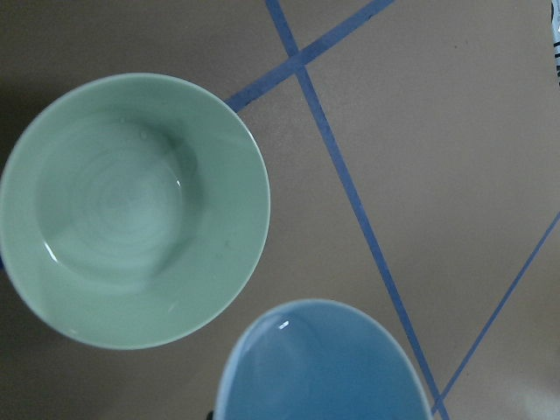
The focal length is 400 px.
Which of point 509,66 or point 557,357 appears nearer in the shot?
point 509,66

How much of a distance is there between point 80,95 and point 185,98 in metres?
0.046

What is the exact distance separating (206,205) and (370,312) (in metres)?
0.191

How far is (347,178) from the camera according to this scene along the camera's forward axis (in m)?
0.312

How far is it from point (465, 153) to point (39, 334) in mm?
390

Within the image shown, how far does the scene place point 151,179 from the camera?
216mm

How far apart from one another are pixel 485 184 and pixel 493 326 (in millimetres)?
187

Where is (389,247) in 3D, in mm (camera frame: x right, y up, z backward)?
(96, -34, -353)

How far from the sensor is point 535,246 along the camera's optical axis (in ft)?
1.794

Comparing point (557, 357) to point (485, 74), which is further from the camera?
point (557, 357)

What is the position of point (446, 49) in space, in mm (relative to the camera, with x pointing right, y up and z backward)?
(152, 146, -369)

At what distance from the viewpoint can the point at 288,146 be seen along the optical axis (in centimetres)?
27.3

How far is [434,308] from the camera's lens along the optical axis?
0.409m

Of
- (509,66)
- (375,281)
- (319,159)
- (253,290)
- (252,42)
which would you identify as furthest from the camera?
(509,66)

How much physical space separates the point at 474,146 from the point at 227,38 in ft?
0.977

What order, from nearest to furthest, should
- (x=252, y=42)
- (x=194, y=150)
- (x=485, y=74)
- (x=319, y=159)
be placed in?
(x=194, y=150), (x=252, y=42), (x=319, y=159), (x=485, y=74)

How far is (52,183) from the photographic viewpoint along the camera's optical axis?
18.6 centimetres

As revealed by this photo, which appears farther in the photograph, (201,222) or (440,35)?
(440,35)

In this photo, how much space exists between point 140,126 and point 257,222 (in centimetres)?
7.7

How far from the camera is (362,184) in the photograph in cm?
32.3

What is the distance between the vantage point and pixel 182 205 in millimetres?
227

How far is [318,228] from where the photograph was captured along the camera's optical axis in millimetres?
299

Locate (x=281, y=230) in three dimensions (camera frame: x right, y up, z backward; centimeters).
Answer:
(0.1, -1.5, -27.9)
